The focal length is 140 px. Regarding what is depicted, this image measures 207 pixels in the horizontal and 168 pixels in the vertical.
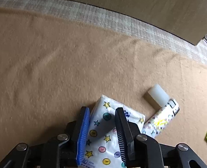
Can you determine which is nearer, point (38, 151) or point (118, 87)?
point (38, 151)

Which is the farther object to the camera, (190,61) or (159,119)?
(190,61)

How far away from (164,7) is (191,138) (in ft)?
0.845

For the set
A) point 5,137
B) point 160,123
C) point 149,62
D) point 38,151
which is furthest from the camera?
point 149,62

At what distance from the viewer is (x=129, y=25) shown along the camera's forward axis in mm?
250

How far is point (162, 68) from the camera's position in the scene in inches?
8.95

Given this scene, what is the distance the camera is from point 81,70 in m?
0.185

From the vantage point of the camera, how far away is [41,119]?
0.487ft

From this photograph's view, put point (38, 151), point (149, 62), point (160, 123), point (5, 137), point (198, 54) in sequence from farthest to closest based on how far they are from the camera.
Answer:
point (198, 54)
point (149, 62)
point (160, 123)
point (5, 137)
point (38, 151)

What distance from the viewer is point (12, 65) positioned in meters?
0.160

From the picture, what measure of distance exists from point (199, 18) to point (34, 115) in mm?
363

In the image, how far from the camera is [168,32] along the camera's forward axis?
0.282 meters

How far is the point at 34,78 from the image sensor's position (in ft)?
0.535

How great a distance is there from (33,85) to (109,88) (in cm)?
10.1

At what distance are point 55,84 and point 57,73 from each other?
0.053ft

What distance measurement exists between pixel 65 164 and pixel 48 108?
99mm

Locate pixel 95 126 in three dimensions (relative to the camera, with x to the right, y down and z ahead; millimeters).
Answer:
(-8, 43, 133)

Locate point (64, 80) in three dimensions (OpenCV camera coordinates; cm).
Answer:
(-5.1, -0.5, 17.4)

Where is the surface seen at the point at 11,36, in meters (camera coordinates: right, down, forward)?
(-0.147, -0.073, 0.174)

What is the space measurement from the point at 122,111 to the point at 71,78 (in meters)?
0.089

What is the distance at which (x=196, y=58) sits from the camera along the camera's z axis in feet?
0.911

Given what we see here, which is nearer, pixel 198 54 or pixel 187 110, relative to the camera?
pixel 187 110

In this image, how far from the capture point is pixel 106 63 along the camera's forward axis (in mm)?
200
